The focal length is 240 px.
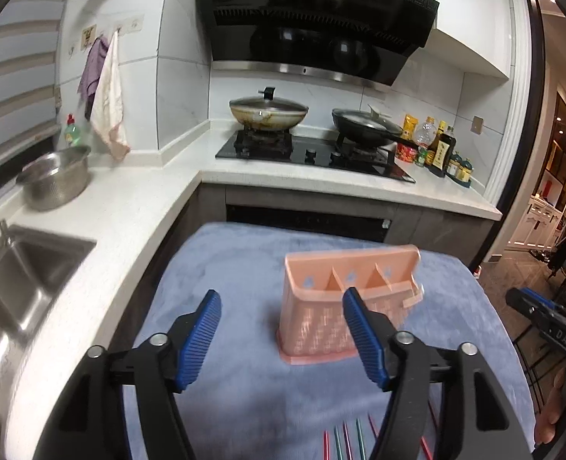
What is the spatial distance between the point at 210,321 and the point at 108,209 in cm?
53.0

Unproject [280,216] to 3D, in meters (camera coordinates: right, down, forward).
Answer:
(-0.009, -0.046, 0.801)

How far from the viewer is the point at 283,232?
0.552 m

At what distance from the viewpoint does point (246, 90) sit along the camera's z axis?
1.051 metres

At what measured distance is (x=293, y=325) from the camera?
0.247 metres

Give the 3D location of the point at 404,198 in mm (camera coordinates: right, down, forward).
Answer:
(426, -110, 748)

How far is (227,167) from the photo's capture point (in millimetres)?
711

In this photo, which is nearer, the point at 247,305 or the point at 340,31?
the point at 247,305

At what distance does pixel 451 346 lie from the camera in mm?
299

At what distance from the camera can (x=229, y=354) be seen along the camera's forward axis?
0.963 ft

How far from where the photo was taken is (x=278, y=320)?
0.351 m

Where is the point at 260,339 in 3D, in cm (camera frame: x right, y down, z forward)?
(-3.3, 15.9, 32.0)

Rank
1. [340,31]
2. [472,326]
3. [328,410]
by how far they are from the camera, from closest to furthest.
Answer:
[328,410], [472,326], [340,31]

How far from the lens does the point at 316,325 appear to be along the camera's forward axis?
246 mm

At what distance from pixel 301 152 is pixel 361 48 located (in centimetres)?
58.6

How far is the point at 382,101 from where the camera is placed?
1.072 metres

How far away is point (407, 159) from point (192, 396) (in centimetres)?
128.3

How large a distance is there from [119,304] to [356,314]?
0.354 meters

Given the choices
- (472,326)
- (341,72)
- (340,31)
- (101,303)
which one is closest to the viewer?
(101,303)

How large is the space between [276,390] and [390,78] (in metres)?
1.272

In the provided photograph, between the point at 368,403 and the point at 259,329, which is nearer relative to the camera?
the point at 368,403

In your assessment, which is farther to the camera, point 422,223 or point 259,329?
point 422,223

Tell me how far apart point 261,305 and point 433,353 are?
1.076ft
